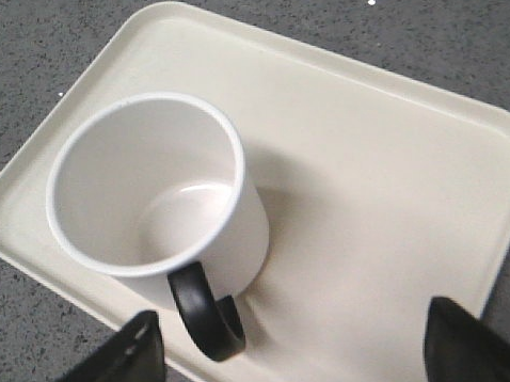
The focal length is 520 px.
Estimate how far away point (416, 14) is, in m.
0.38
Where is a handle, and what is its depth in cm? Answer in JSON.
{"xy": [212, 323], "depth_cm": 22.8}
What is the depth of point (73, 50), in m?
0.42
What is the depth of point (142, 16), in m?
0.41
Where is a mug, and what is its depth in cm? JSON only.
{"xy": [154, 204], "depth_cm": 32.3}
